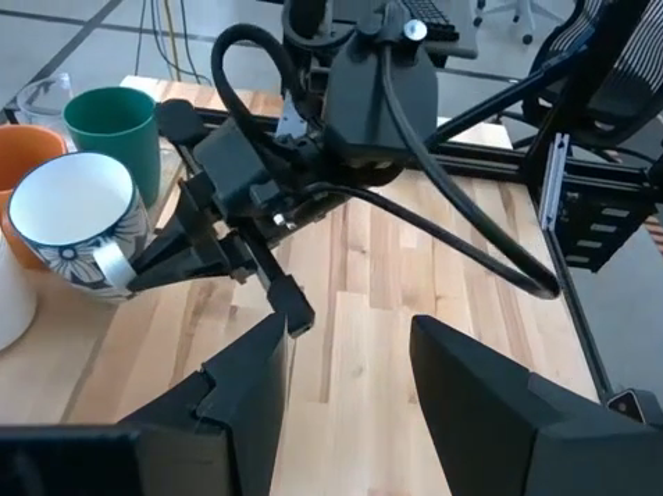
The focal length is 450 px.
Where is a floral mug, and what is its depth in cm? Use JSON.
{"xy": [75, 214], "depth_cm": 29.7}
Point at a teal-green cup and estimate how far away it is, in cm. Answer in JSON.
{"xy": [109, 113], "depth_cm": 43.3}
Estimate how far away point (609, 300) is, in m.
1.709
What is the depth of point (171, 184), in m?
0.497
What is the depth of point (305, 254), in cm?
63.5
